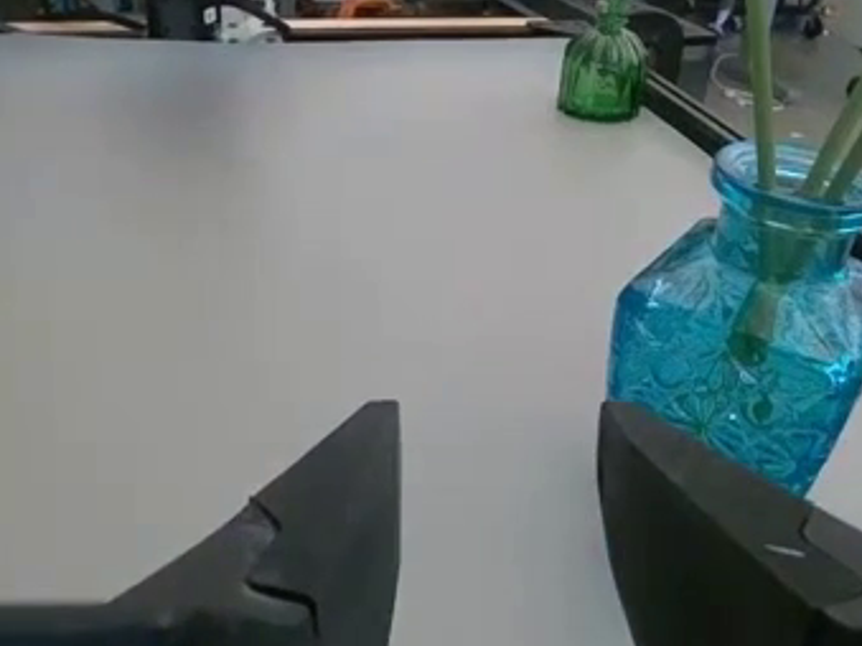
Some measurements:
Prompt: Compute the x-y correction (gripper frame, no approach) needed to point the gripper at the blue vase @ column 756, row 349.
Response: 3.0 in right / 1.3 in down.

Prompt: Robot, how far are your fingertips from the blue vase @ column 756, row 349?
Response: Approximately 5.1 in.

